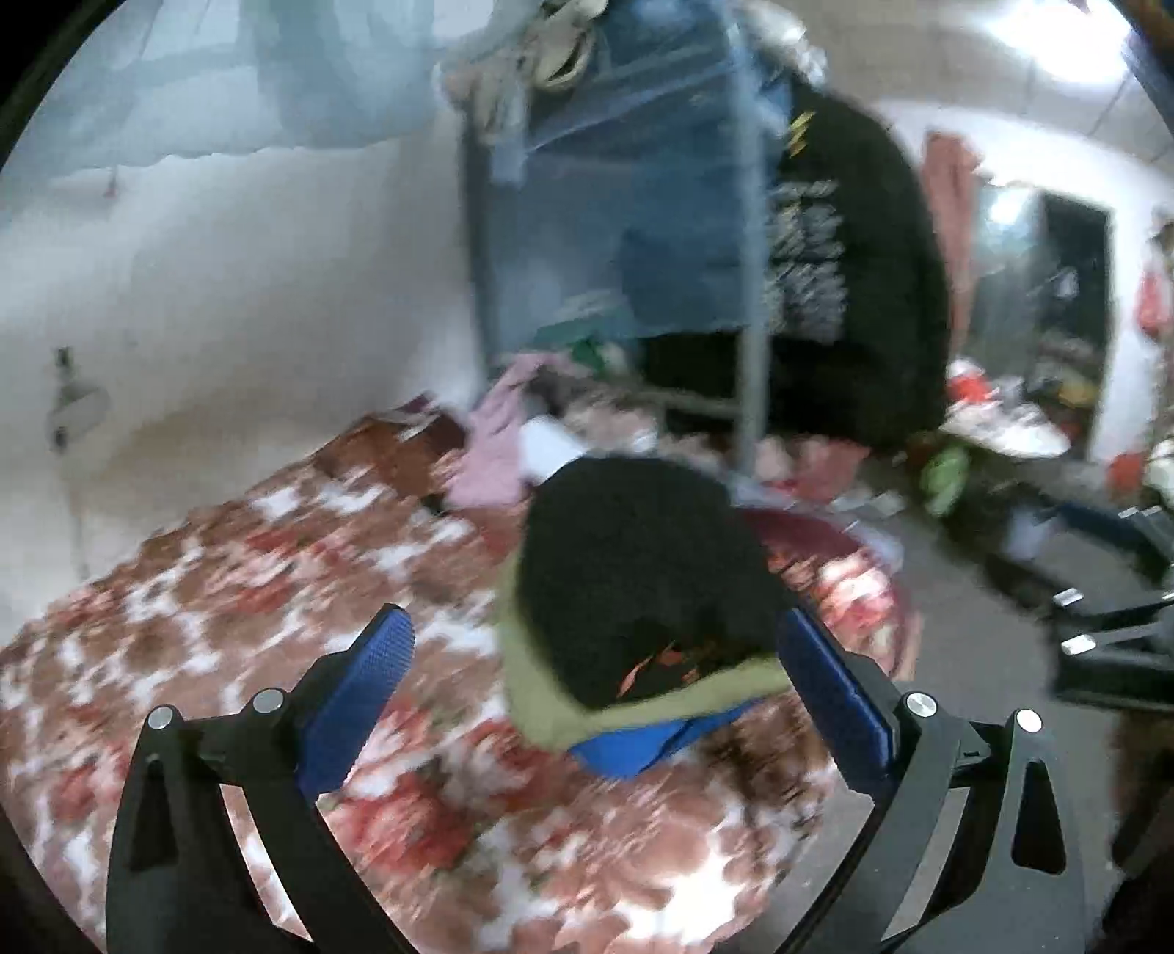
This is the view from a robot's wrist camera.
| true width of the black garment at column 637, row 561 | 233 mm |
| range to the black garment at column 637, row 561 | 374 mm |
